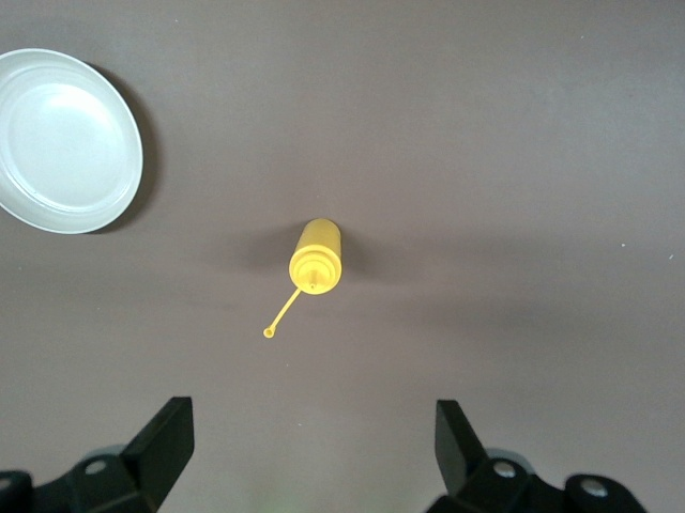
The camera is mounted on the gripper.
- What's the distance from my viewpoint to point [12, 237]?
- 20.3in.
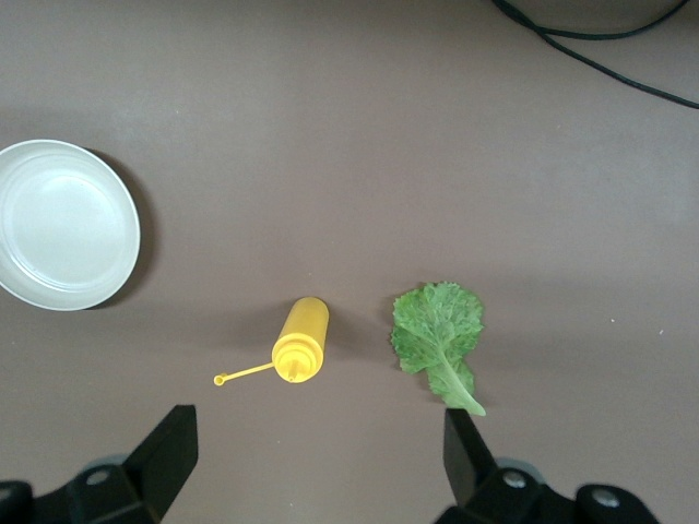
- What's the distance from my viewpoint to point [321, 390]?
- 21.3in.
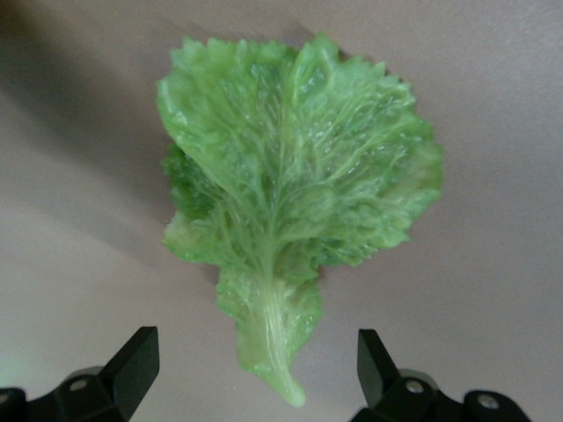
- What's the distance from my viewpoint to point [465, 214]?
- 5.9in.
